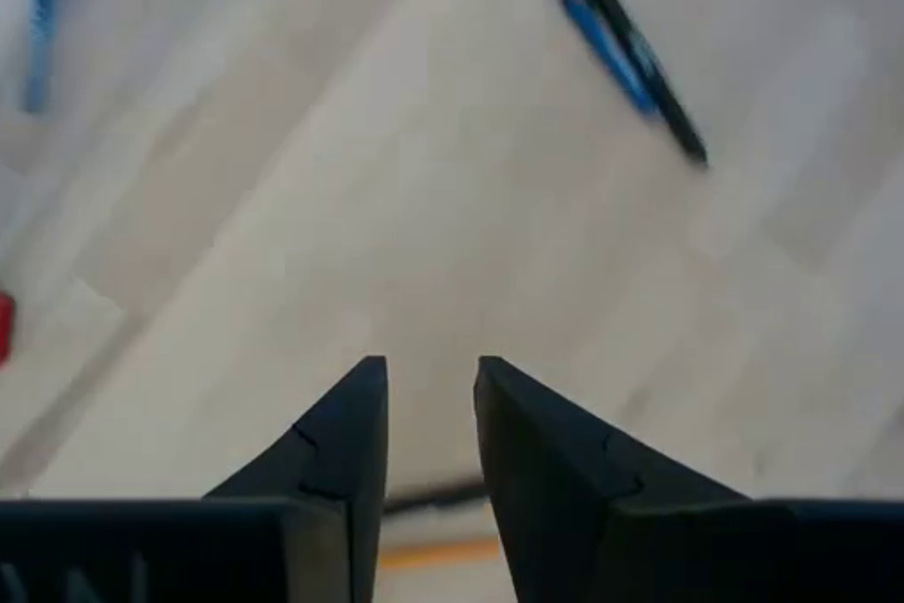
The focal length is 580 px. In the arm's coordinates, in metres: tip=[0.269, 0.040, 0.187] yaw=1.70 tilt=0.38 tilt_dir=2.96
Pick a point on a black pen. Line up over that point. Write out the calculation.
Black pen: pixel (657, 80)
Going straight down, the gripper lands at: (352, 328)
Error right in the image ~ 0.167 m
Error up in the image ~ 0.135 m
Image right, in the arm's axes = (cos(yaw), sin(yaw)) = (cos(1.70), sin(1.70)) = (-0.129, 0.992)
Image up, in the arm's axes = (-sin(yaw), cos(yaw)) = (-0.992, -0.129)
Move = error right * image right + error up * image up = 0.167 * (-0.129, 0.992) + 0.135 * (-0.992, -0.129) = (-0.155, 0.148) m
New position = tip + move = (0.269, 0.040) + (-0.155, 0.148) = (0.114, 0.188) m
Distance to move = sqrt((-0.155)**2 + 0.148**2) = 0.214 m
Lined up already (within 0.02 m)? 0.214 >= 0.02, so no
